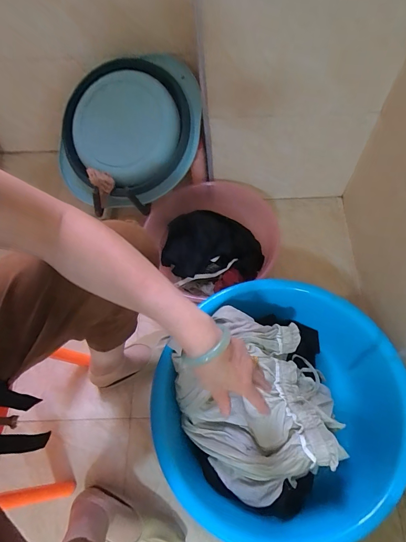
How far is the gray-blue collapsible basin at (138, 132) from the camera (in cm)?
77.4
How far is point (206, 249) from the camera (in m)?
0.779
